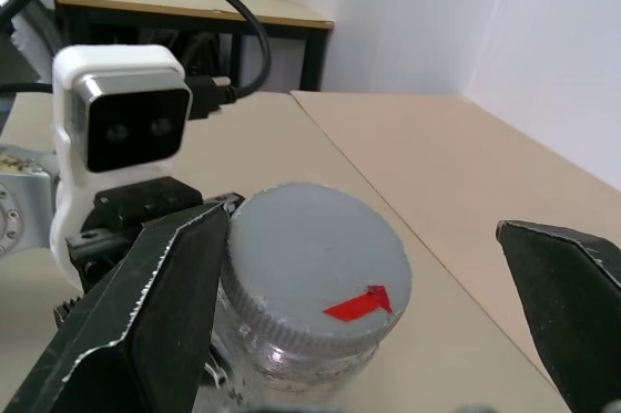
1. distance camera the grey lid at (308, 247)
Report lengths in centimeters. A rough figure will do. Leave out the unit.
10
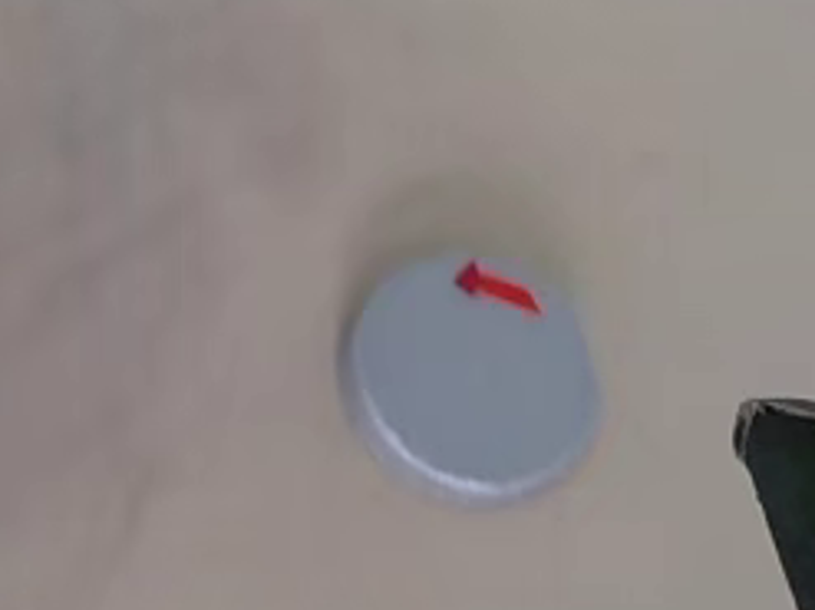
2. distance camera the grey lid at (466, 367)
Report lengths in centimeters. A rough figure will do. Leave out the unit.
27
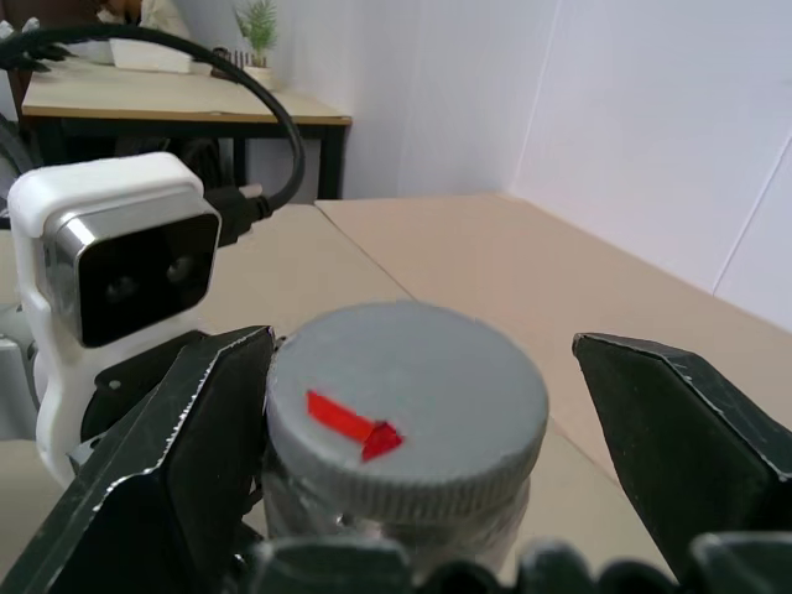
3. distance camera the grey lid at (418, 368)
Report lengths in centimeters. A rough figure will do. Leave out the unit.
8
